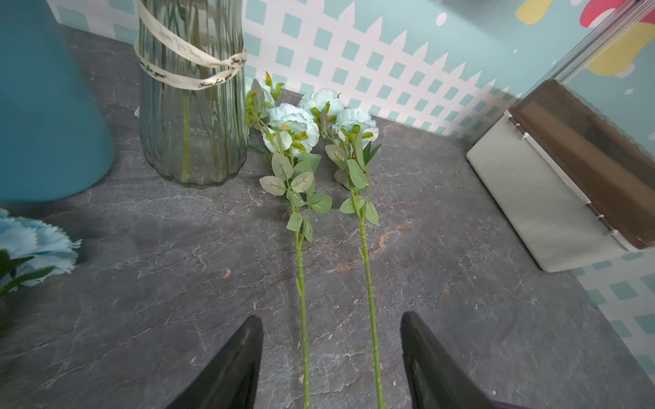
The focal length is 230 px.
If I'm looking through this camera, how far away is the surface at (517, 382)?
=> around 12 in
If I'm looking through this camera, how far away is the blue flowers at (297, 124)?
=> around 12 in
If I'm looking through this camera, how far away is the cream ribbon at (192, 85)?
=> around 7 in
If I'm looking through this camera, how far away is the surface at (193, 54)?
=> around 6 in
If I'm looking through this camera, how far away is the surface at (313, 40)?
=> around 17 in
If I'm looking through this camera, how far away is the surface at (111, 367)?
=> around 6 in
